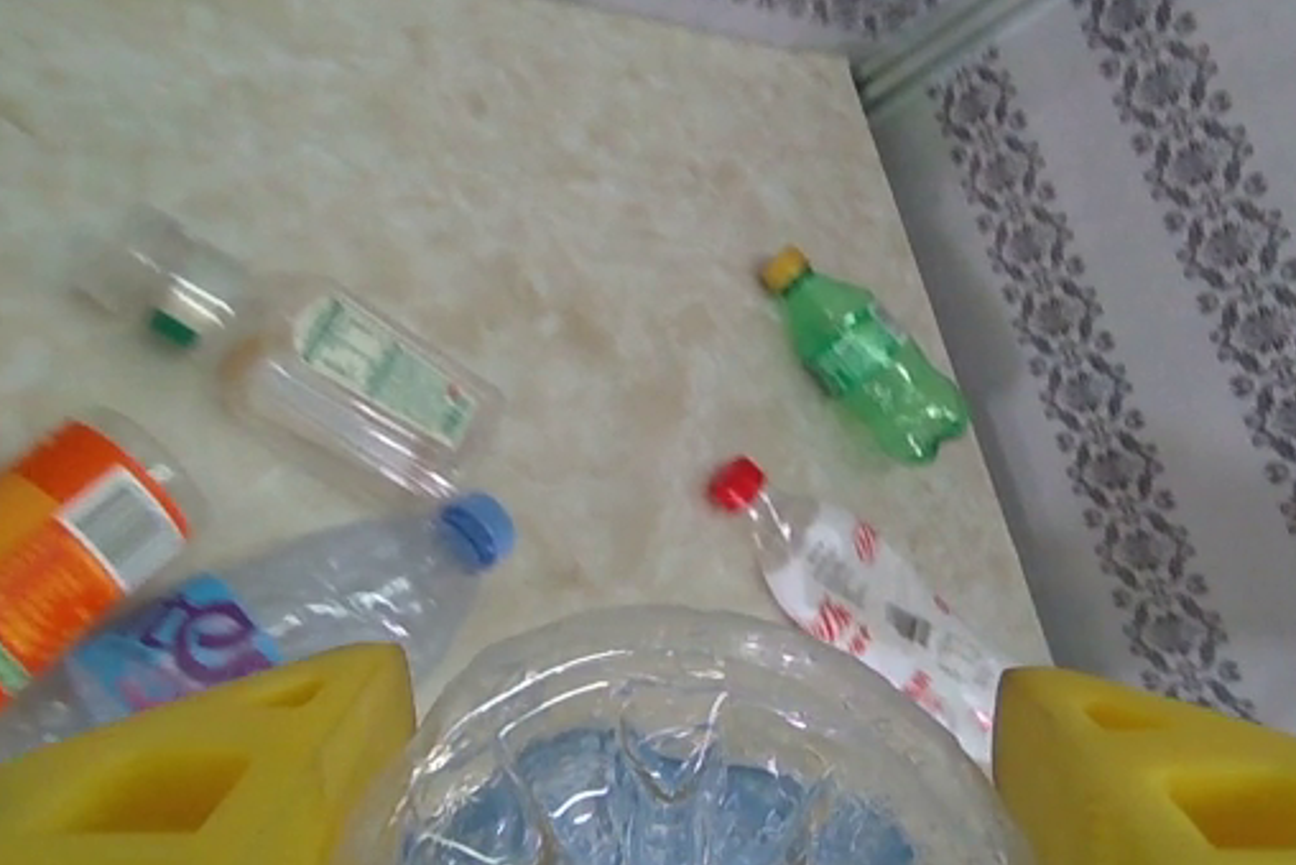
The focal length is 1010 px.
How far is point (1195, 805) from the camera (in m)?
0.069
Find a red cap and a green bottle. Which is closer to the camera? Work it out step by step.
Red cap: pixel (736, 486), depth: about 54.8 cm
Green bottle: pixel (850, 345), depth: about 61.7 cm
Compare the depths: 54.8 < 61.7
Answer: red cap
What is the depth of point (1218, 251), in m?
0.665
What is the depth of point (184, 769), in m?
0.071
